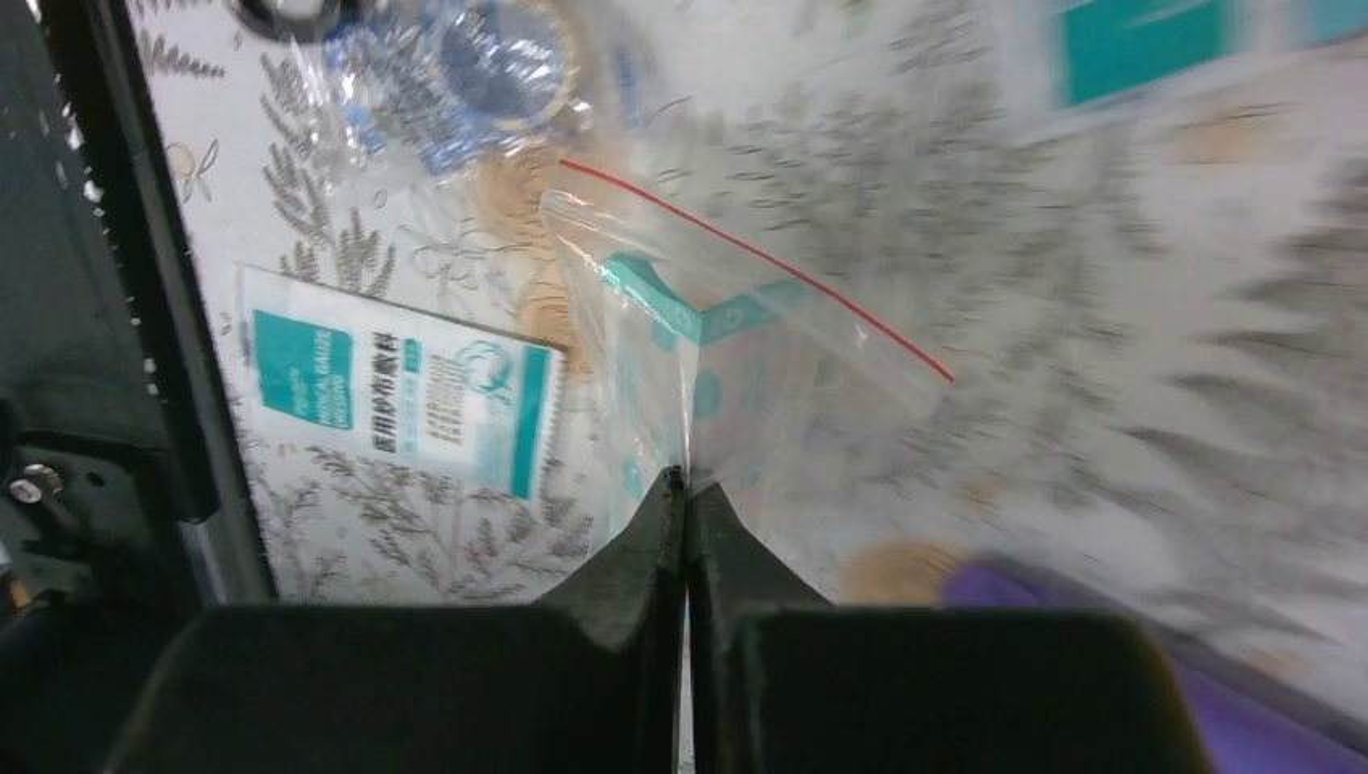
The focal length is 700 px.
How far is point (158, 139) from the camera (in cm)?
19.1
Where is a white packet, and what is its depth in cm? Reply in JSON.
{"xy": [396, 386], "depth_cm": 21.8}
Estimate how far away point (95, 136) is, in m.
0.193
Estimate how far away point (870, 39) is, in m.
0.158
